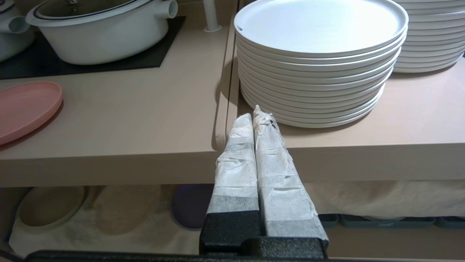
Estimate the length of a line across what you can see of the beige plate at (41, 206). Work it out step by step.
Real size: about 21.5 cm
Opposite edges: (19, 207), (81, 205)
Size in pixels = sqrt((81 - 19)^2 + (207 - 205)^2) = 62 px
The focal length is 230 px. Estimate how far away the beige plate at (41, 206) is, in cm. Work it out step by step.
Depth = focal length * real size / size in pixels = 230 * 21.5 / 62 = 79.8 cm
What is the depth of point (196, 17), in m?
0.763
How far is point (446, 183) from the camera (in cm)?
53.9
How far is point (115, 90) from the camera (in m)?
0.494
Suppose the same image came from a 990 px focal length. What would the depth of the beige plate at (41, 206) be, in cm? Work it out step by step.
Depth = focal length * real size / size in pixels = 990 * 21.5 / 62 = 343.3 cm
